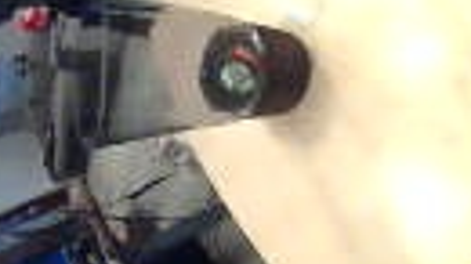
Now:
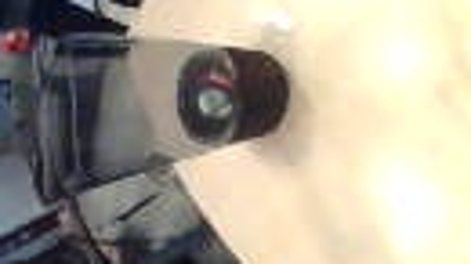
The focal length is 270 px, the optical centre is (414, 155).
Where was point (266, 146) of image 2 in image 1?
[285, 125]
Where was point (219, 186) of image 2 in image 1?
[235, 161]
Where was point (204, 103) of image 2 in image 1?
[228, 75]
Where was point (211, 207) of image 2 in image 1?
[226, 181]
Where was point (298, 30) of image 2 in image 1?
[322, 14]
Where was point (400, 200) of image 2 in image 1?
[412, 185]
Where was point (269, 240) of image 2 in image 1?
[281, 219]
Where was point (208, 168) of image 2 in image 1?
[226, 142]
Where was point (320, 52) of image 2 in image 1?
[343, 36]
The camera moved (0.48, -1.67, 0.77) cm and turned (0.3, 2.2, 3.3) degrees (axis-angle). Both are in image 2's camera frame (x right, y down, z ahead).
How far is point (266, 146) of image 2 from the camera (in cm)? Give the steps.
Match in image 1: (285, 125)
Lens distortion: too large to triangulate
Estimated depth ≈ 35.0 cm
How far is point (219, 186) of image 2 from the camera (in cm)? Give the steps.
Match in image 1: (235, 161)
Lens distortion: too large to triangulate
Estimated depth ≈ 37.9 cm
